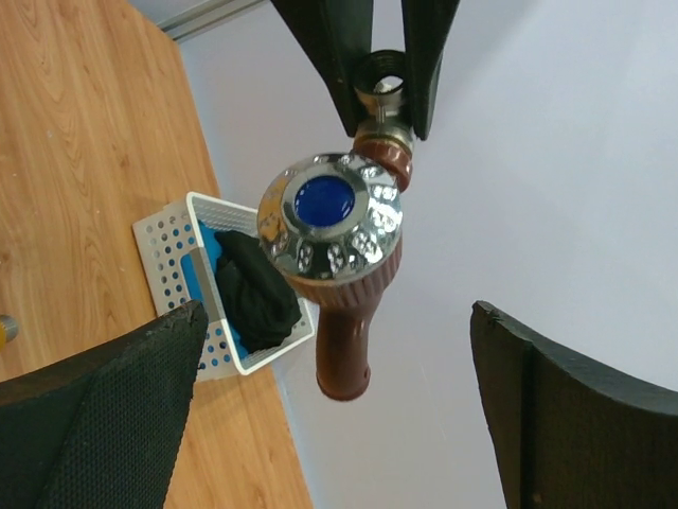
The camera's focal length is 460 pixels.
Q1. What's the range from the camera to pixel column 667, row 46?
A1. 658 millimetres.

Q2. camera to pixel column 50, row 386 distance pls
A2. 80 millimetres.

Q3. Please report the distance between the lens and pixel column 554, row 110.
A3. 693 millimetres.

